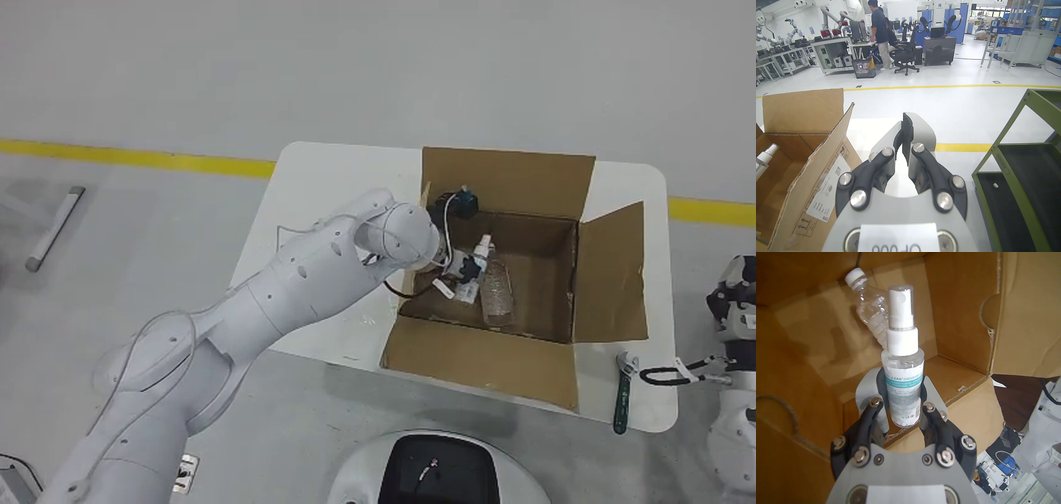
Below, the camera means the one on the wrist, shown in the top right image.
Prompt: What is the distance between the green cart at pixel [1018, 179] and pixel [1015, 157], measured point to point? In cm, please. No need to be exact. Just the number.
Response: 14

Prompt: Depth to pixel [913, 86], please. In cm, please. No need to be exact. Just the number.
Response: 231

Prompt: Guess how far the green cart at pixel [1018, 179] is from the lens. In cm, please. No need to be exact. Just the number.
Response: 45

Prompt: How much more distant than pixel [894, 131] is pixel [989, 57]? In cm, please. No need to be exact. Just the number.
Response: 325

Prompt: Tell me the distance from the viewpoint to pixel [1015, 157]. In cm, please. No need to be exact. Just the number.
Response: 54

